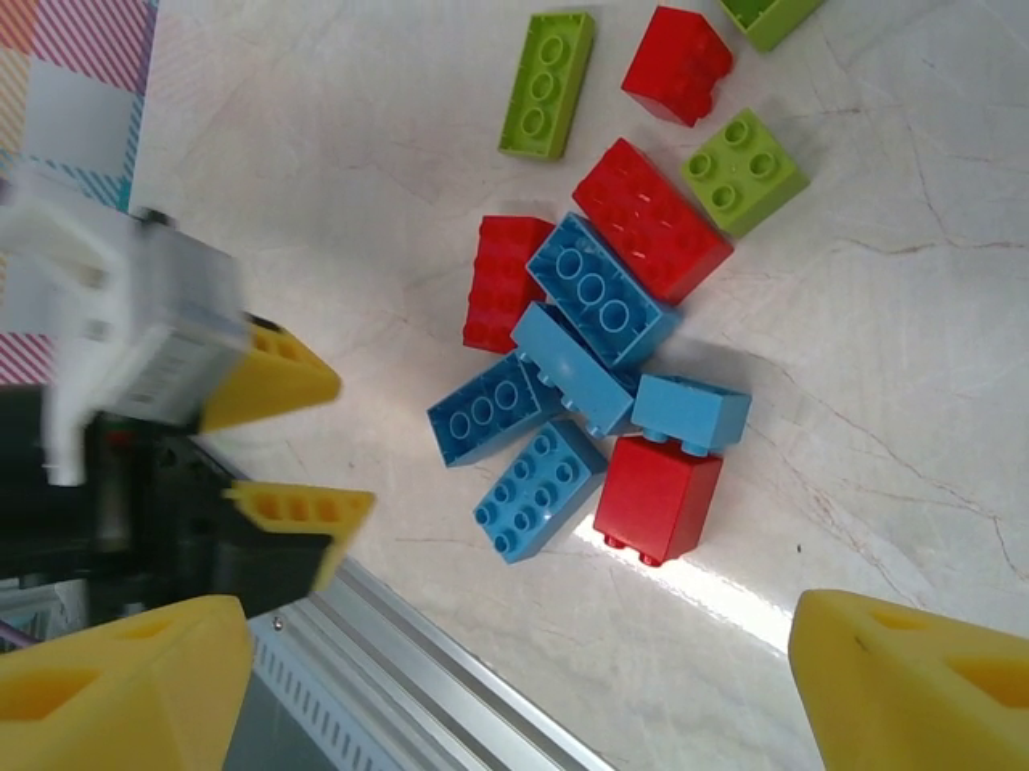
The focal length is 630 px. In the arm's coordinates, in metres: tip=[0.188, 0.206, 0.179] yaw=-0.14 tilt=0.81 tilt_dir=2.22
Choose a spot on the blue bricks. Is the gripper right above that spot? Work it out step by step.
Blue bricks: pixel (539, 490)
Going straight down, the gripper lands at: (798, 506)
Error right in the image: about -0.101 m
Error up in the image: about 0.004 m
Image right, in the arm's axes = (cos(yaw), sin(yaw)) = (cos(-0.14), sin(-0.14)) = (0.990, -0.140)
Image up, in the arm's axes = (-sin(yaw), cos(yaw)) = (0.140, 0.990)
Move = error right * image right + error up * image up = -0.101 * (0.990, -0.140) + 0.004 * (0.140, 0.990) = (-0.099, 0.018) m
Target = tip + move = (0.188, 0.206) + (-0.099, 0.018) = (0.089, 0.224) m
Length of the move = sqrt((-0.099)^2 + 0.018^2) = 0.101 m
Lined up (within 0.02 m)? 0.101 >= 0.02, so no
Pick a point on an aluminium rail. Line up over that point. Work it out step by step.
Aluminium rail: pixel (418, 675)
Going straight down, the gripper lands at: (798, 506)
Error right in the image: about -0.203 m
Error up in the image: about -0.105 m
Image right, in the arm's axes = (cos(yaw), sin(yaw)) = (cos(-0.14), sin(-0.14)) = (0.990, -0.140)
Image up, in the arm's axes = (-sin(yaw), cos(yaw)) = (0.140, 0.990)
Move = error right * image right + error up * image up = -0.203 * (0.990, -0.140) + (-0.105) * (0.140, 0.990) = (-0.216, -0.076) m
Target = tip + move = (0.188, 0.206) + (-0.216, -0.076) = (-0.028, 0.130) m
Length of the move = sqrt((-0.216)^2 + (-0.076)^2) = 0.229 m
Lined up before moving (within 0.02 m)? 0.229 >= 0.02, so no
